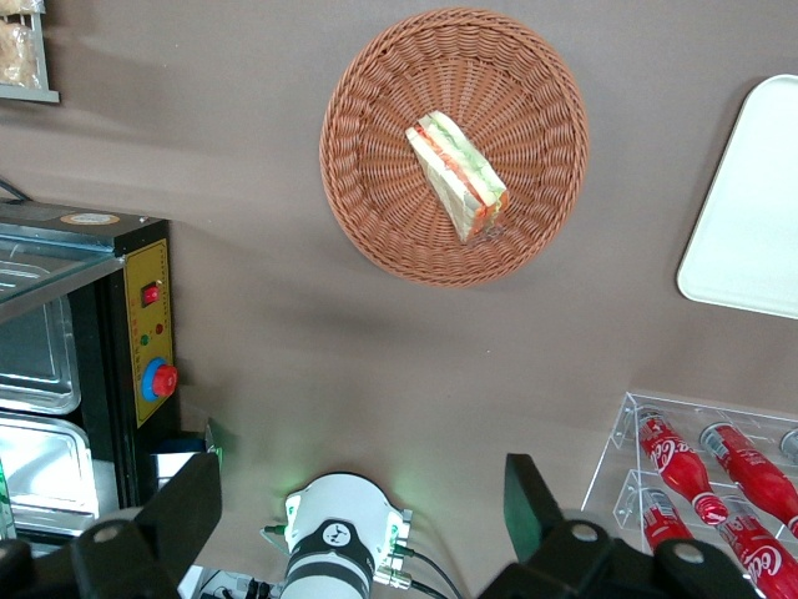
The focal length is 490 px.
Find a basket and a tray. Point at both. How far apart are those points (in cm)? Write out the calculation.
Basket: at (374, 225), depth ~ 58.3 cm
Tray: at (748, 225), depth ~ 58.3 cm
Offset in the image plane ~ 45.4 cm
Depth offset = 58.3 - 58.3 = 0.0 cm
Distance = sqrt(offset in the image plane**2 + depth offset**2) = sqrt(45.4**2 + 0.0**2) = 45.4 cm
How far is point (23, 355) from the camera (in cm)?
58.1
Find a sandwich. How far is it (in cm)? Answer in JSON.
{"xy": [456, 175], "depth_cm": 48.6}
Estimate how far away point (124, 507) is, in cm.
63.8
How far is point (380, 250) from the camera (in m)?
0.575
